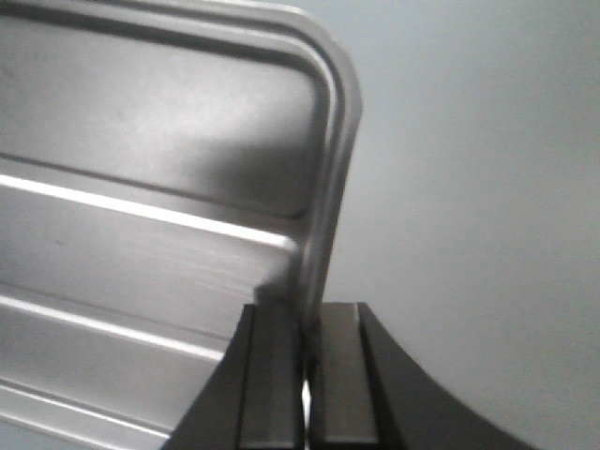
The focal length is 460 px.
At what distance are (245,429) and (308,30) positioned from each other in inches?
3.11

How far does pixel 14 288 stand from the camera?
0.467 ft

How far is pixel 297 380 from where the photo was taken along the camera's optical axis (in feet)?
0.287

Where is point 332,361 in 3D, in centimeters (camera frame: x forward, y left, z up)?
(9.2, -0.6, -3.0)

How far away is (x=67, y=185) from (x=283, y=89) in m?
0.068

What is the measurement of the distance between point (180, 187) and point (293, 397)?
6.7 centimetres

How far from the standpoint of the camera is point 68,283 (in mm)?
138

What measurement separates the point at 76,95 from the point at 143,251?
45mm

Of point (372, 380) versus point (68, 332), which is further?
point (68, 332)

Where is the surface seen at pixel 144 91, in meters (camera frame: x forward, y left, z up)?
(0.120, 0.039, 0.030)

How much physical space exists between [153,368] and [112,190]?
54 mm

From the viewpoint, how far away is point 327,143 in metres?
0.111

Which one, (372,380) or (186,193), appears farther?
(186,193)

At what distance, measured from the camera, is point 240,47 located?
10.8 cm

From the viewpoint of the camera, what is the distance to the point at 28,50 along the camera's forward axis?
0.124 m

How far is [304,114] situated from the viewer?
111 mm

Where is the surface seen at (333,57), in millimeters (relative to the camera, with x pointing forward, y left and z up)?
(104, -7, 34)

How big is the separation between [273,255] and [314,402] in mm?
46

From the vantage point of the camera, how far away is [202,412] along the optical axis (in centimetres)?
7.4

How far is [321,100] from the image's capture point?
0.359ft
